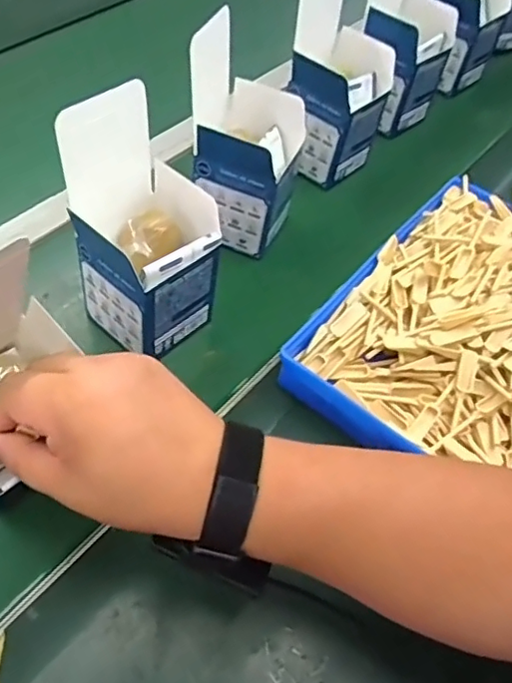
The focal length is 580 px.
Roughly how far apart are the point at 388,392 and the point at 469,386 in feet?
0.197

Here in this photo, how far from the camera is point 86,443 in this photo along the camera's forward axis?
26.4 centimetres

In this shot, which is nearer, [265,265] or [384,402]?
[384,402]

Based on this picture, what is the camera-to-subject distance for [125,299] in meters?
0.451

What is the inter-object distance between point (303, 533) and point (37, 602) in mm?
196

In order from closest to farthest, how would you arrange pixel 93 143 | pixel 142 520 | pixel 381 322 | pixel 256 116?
pixel 142 520 < pixel 93 143 < pixel 381 322 < pixel 256 116

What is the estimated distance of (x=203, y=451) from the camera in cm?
28.6

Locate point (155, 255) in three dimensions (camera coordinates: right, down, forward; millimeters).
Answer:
(-81, -67, 462)

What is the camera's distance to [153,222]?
0.458m

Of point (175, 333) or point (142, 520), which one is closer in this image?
point (142, 520)

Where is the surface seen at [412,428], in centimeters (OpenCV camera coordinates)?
(11.7, 6.7, 44.9)

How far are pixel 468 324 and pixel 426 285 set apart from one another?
53 millimetres

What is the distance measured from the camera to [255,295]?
1.907 ft

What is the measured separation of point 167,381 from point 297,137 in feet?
1.158

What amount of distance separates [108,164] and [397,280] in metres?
0.262

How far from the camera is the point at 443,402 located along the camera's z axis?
18.32 inches

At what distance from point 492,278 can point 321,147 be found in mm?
245

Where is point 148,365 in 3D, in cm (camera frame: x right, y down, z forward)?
(-5.7, 1.3, 30.0)

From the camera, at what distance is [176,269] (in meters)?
0.437

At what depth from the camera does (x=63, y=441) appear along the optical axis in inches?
10.51

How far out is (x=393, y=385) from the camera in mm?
477

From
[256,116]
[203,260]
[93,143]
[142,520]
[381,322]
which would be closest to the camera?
[142,520]
